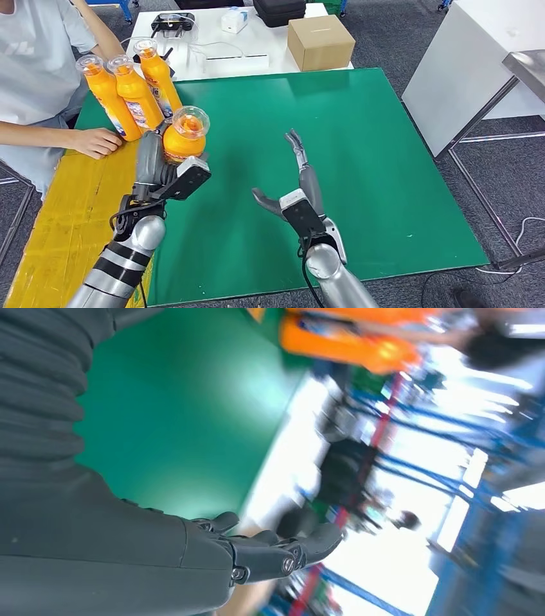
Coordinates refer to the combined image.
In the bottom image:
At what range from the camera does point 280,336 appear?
629mm
